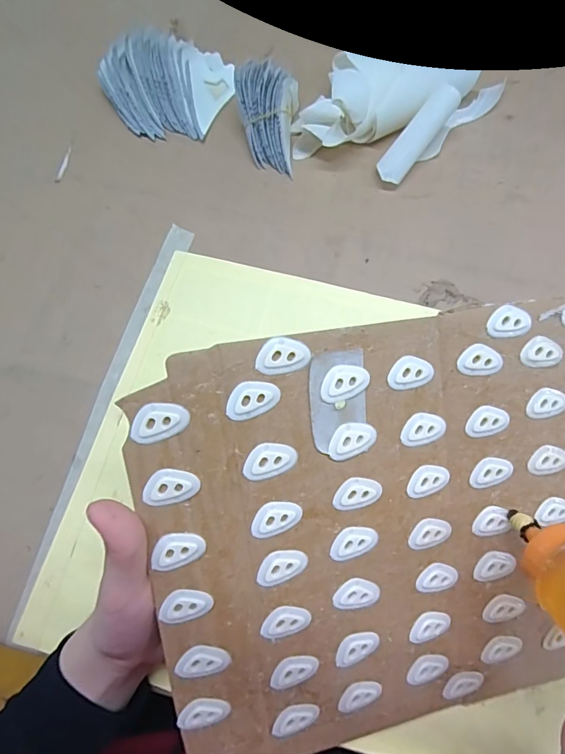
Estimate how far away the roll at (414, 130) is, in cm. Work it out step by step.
Opposite edges: (455, 87), (381, 181)
Physical span ≈ 11.0 cm
Span in pixels = sqrt((455 - 381)^2 + (181 - 87)^2) = 120 px
Focal length ≈ 430 px
Distance from the camera = focal length * physical span / span in pixels = 430 * 11.0 / 120 = 39.4 cm
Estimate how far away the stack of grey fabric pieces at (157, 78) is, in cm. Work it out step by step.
Opposite edges: (98, 79), (234, 79)
Physical span ≈ 12.8 cm
Span in pixels = 234 - 98 = 136 px
Distance from the camera = focal length * physical span / span in pixels = 430 * 12.8 / 136 = 40.5 cm
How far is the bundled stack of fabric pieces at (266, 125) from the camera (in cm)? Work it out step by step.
Opposite edges: (269, 59), (275, 170)
Physical span ≈ 10.2 cm
Span in pixels = sqrt((275 - 269)^2 + (170 - 59)^2) = 111 px
Distance from the camera = focal length * physical span / span in pixels = 430 * 10.2 / 111 = 39.5 cm
